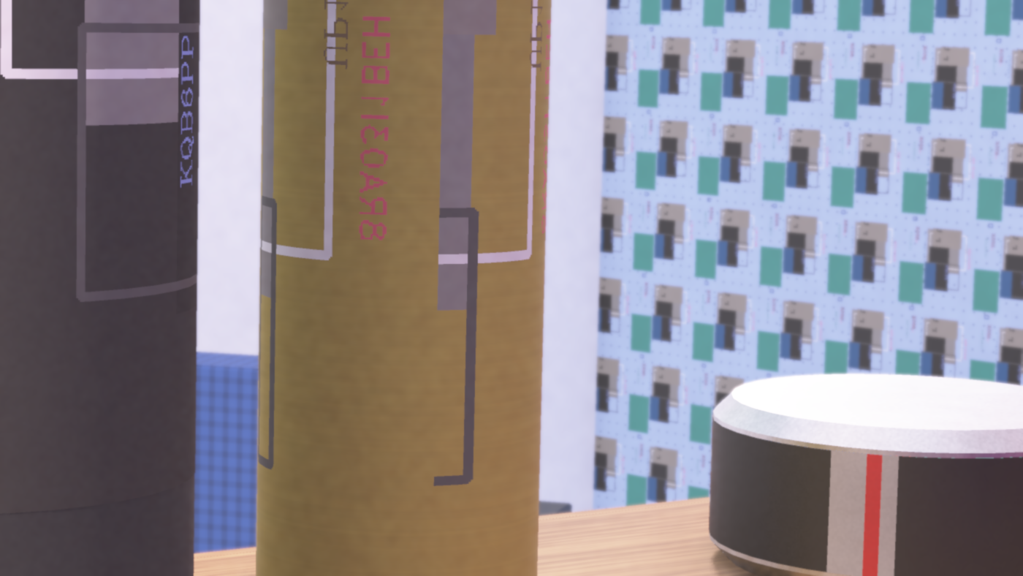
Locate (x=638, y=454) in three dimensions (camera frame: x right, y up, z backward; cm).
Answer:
(24.8, -32.5, -506.1)

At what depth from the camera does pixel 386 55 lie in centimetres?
45.3

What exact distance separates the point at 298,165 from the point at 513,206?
0.128 ft

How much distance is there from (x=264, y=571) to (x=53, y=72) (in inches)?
5.02

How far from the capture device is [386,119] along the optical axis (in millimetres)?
455

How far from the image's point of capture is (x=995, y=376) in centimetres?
446.5

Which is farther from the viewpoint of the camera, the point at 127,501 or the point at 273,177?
the point at 273,177

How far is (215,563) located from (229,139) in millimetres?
3900

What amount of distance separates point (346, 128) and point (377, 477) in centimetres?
6.2

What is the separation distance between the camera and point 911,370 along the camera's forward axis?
4.589 metres

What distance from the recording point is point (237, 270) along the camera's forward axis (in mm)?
4447

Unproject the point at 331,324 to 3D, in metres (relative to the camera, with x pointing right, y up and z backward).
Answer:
(-0.032, -0.006, -0.461)

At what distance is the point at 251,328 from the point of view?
4480mm

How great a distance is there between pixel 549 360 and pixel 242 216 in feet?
2.736

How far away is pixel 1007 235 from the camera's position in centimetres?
443.0

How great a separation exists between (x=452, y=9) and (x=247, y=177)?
4.016 m

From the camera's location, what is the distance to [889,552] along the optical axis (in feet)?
1.703

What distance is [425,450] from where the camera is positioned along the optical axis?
1.515 ft

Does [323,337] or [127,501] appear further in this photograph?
[323,337]

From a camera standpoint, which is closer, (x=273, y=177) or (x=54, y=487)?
(x=54, y=487)

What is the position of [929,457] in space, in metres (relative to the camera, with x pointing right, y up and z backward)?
(0.083, -0.034, -0.516)
